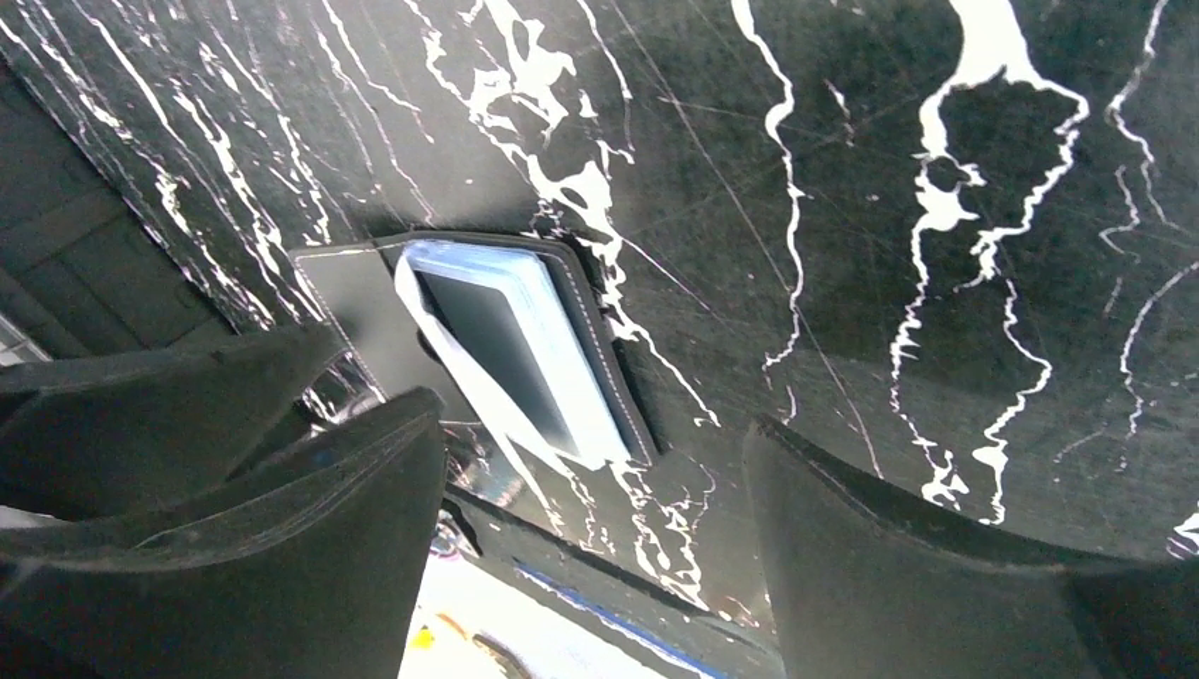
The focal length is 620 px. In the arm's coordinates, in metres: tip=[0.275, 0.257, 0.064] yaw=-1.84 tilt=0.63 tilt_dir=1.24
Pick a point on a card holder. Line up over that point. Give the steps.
Card holder: at (495, 340)
Spot straight below the gripper: (692, 310)
Gap right in the picture ≈ -0.067 m
Gap up in the picture ≈ -0.039 m
Picture right, in the arm's axes = (cos(yaw), sin(yaw)) = (cos(-1.84), sin(-1.84)) = (-0.266, -0.964)
Picture up, in the arm's axes = (-sin(yaw), cos(yaw)) = (0.964, -0.266)
Move = gap right · picture right + gap up · picture up = -0.067 · (-0.266, -0.964) + (-0.039) · (0.964, -0.266) = (-0.020, 0.075) m
Target = tip + move = (0.275, 0.257) + (-0.020, 0.075) = (0.255, 0.332) m
Distance to move = √((-0.020)² + 0.075²) = 0.078 m
Already lined up (within 0.02 m)? 0.078 ≥ 0.02, so no
